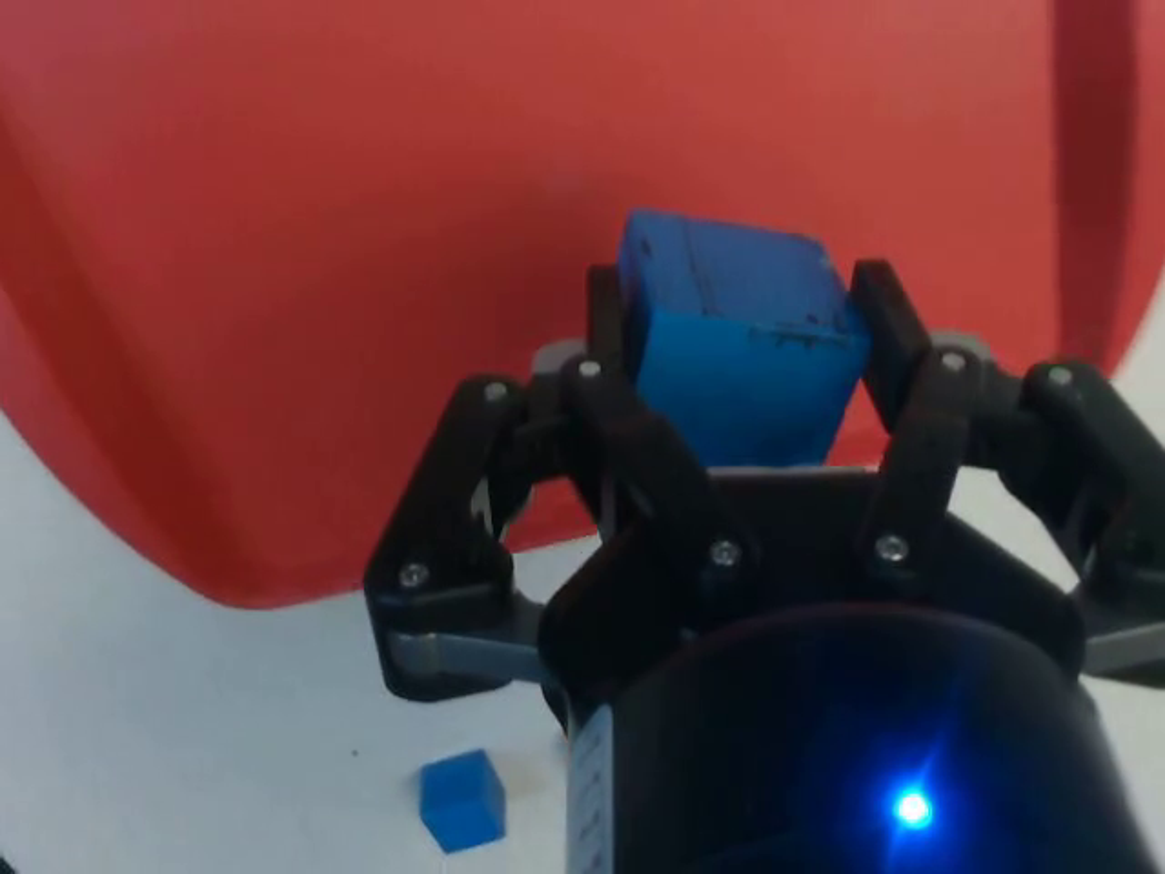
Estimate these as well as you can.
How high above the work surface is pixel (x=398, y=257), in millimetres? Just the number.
0
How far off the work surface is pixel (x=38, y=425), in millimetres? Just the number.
30
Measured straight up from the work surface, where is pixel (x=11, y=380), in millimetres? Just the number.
31
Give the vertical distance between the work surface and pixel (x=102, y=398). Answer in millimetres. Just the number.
20
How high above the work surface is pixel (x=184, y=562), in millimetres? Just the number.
25
